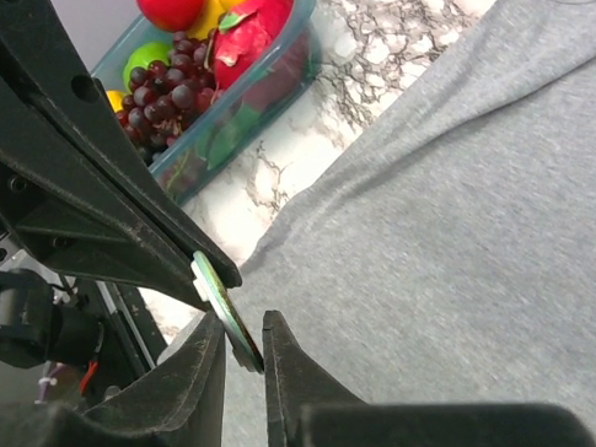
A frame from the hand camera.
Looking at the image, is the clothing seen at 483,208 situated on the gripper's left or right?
Right
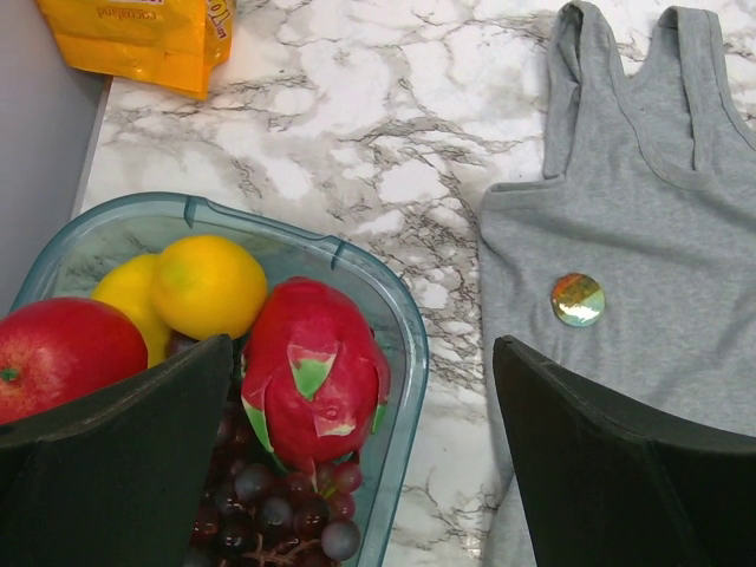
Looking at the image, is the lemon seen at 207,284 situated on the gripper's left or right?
Left
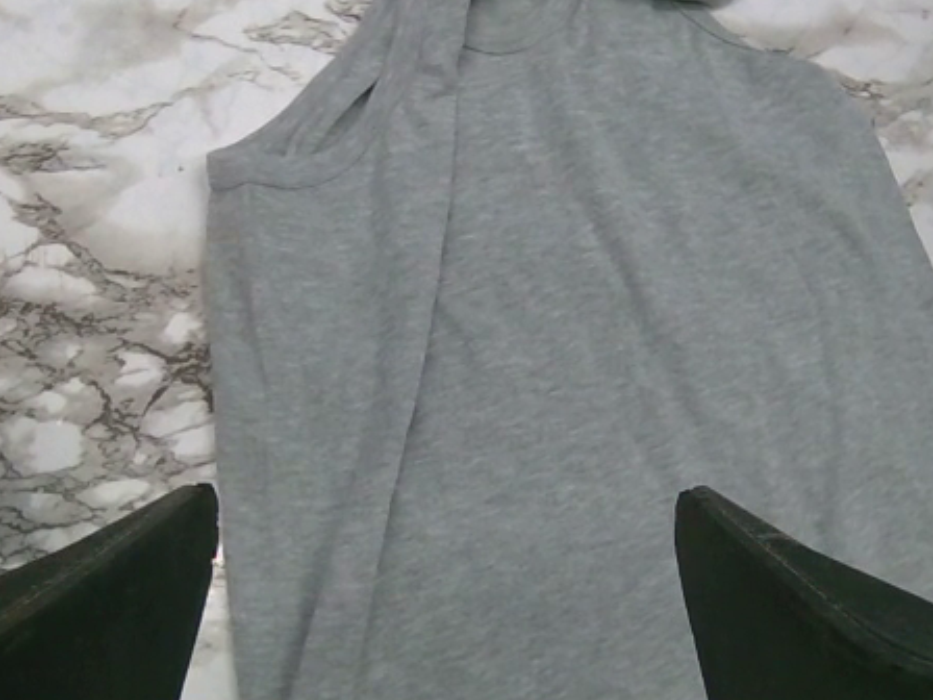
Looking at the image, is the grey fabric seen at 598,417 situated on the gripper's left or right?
Right
